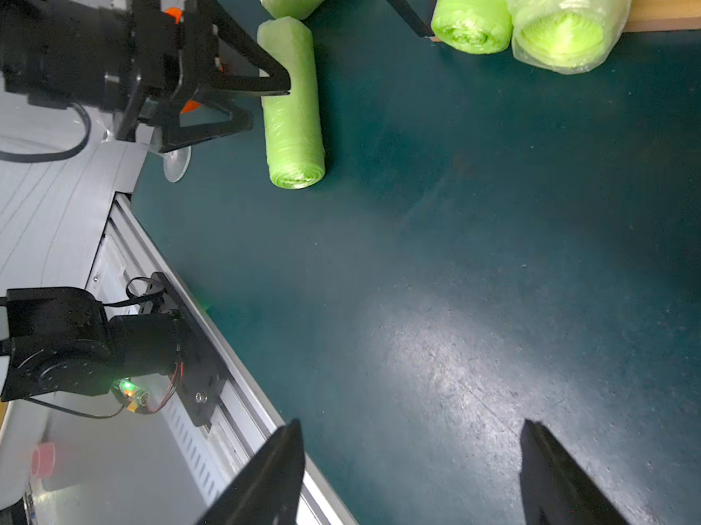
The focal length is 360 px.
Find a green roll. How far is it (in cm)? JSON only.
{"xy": [286, 40], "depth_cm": 32.3}
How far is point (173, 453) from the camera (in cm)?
41.2
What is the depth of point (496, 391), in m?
0.229
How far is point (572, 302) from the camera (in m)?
0.211
